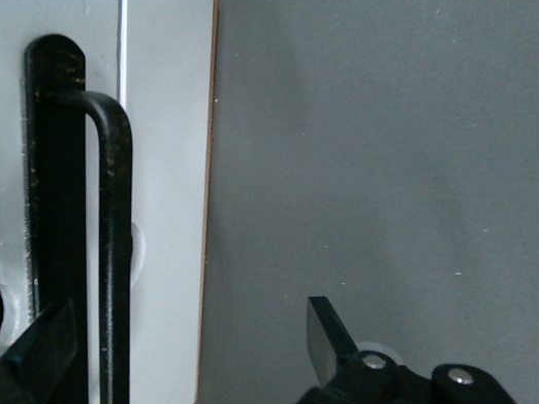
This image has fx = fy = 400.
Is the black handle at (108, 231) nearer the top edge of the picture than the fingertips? yes
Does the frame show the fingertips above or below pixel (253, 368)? above
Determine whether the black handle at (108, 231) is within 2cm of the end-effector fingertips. no
